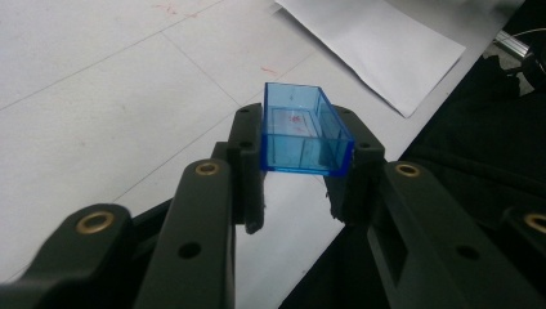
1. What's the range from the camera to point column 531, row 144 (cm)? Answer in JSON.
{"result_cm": 23.4}
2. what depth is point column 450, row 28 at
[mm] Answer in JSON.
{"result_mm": 285}
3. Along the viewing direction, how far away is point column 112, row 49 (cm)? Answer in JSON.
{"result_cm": 20.5}
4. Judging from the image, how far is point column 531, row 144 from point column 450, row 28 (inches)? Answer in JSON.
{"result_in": 5.4}
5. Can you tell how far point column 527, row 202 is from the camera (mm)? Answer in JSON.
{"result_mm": 207}
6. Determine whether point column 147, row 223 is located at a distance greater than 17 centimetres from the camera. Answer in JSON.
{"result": false}
